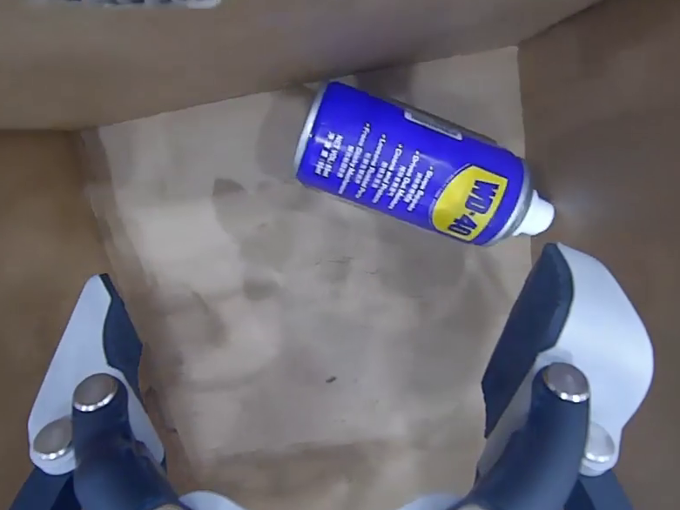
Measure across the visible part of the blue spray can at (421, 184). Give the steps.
Real span ≈ 4.5 cm
Opposite edges: (407, 223), (445, 121)
Apparent span = √((445 − 407)² + (223 − 121)²) = 109 px
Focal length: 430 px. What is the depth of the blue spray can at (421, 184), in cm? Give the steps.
Depth = focal length × real span ÷ apparent span = 430 × 4.5 ÷ 109 = 17.8 cm
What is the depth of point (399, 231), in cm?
22.1
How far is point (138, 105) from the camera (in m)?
0.176
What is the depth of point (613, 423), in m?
0.077
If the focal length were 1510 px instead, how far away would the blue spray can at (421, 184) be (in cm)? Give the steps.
Depth = focal length × real span ÷ apparent span = 1510 × 4.5 ÷ 109 = 62.3 cm
